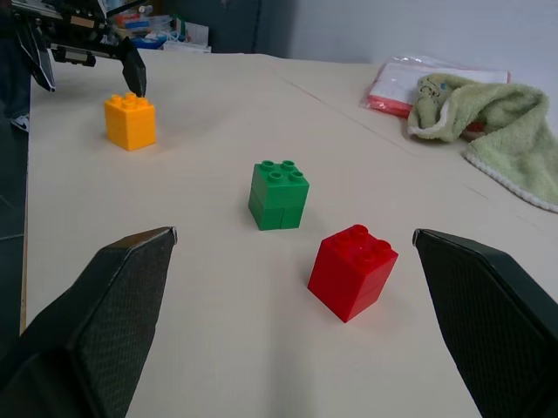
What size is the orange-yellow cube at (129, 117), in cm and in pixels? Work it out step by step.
Actual size ≈ 4.9 cm
Edge pixels: (127, 93), (133, 149)
Apparent size = sqrt((133 - 127)^2 + (149 - 93)^2) = 56 px
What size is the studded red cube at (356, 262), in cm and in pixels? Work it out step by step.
Actual size ≈ 4.8 cm
Edge pixels: (321, 301), (378, 239)
Apparent size = sqrt((378 - 321)^2 + (301 - 239)^2) = 84 px
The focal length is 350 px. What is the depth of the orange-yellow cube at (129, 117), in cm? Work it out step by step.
Distance = focal length * actual size / apparent size = 350 * 4.9 / 56 = 30.6 cm
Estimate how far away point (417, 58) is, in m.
0.78
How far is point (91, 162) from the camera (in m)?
0.28
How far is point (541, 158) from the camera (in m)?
0.44
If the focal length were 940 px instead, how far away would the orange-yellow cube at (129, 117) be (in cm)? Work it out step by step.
Distance = focal length * actual size / apparent size = 940 * 4.9 / 56 = 82.2 cm
